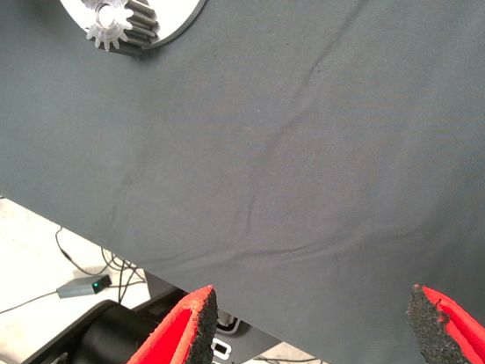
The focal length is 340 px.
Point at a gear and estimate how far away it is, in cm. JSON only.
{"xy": [124, 24], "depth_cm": 22.0}
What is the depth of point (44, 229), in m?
1.508
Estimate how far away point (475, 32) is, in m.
0.202
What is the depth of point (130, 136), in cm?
27.6
